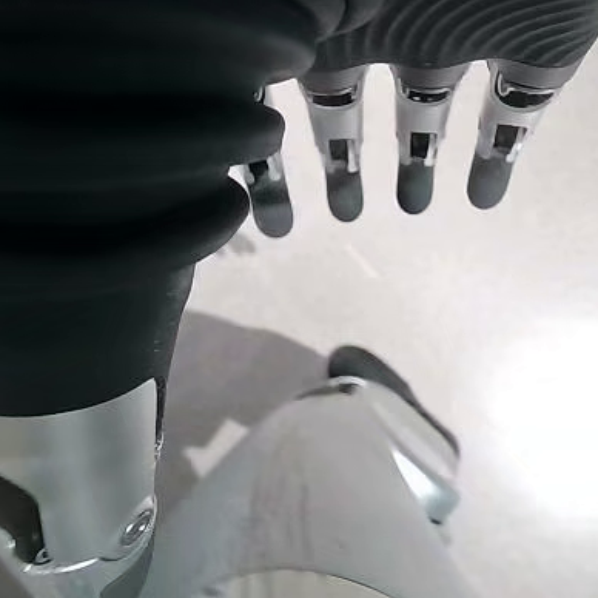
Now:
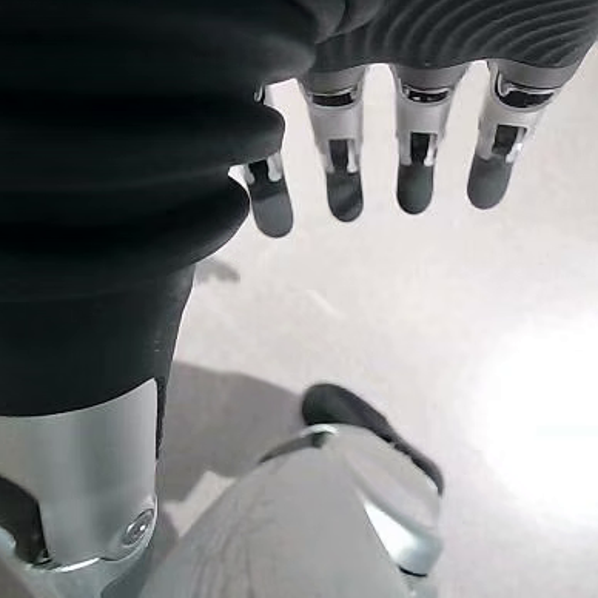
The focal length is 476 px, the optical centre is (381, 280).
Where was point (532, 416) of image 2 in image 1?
[554, 400]
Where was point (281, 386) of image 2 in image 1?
[309, 345]
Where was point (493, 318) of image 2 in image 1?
[525, 299]
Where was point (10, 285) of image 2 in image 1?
on the gripper
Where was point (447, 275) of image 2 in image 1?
[483, 252]
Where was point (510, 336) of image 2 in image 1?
[540, 319]
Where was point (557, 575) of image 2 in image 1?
[562, 555]
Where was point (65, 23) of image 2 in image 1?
on the gripper
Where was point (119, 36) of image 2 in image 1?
on the gripper
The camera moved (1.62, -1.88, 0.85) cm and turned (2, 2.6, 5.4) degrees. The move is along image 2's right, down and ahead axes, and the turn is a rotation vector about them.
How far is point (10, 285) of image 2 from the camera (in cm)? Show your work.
Match in image 1: it moves with the camera, so can't triangulate
Estimated depth ≈ 5.4 cm
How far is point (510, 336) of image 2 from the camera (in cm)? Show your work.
Match in image 1: (540, 319)
Lens distortion: small
Corrected for the turn = (540, 319) rotated by (-2, -2.6, -5.4) degrees = (520, 321)
Shift in y = 321 - 336 = -15 px
Pixels from centre = 321 - 280 = 41 px
Depth = (focal length * move down - pixels from centre * move ahead) / shift = (476 * (-1.88) - 41 * 0.85) / (-15) = (-894.88 - 34.85) / (-15) = -929.73 / (-15) = 62.0 cm
